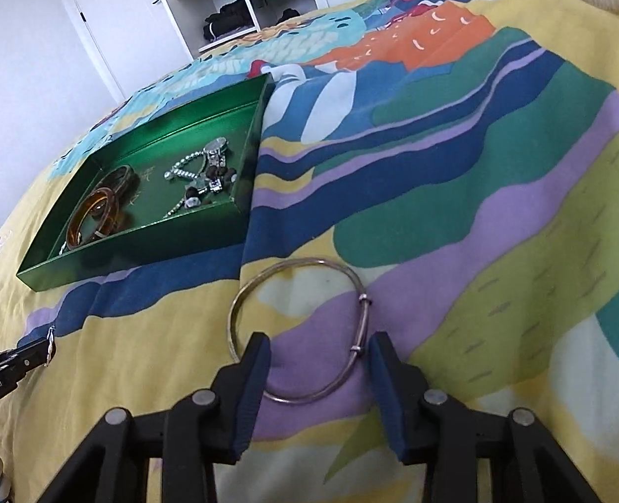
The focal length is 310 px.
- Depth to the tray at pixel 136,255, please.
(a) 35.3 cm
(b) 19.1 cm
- b
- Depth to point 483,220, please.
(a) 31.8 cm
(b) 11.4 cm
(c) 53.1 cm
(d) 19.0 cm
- b
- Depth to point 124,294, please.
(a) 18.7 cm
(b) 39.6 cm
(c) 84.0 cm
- a
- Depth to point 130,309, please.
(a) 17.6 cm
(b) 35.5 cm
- a
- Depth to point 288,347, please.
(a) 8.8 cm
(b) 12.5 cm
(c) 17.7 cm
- b
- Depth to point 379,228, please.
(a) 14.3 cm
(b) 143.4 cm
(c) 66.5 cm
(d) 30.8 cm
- a
